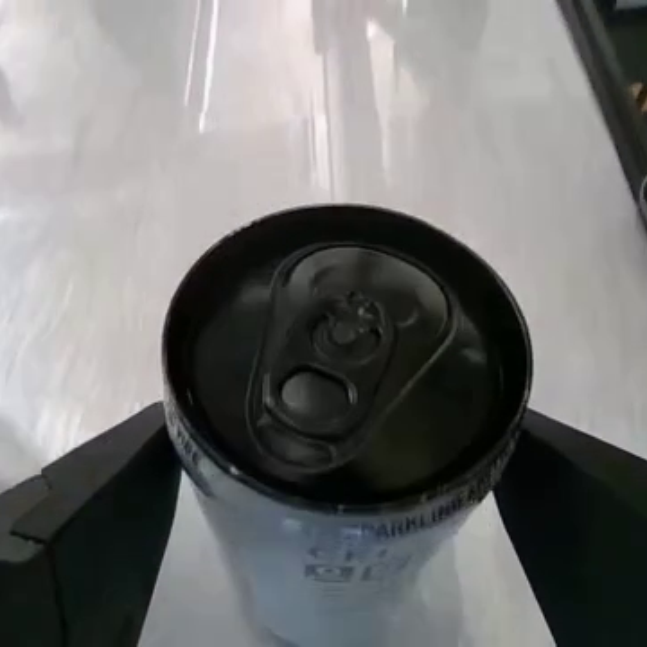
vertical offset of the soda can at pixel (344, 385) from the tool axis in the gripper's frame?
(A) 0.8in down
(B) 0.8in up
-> (B) 0.8in up
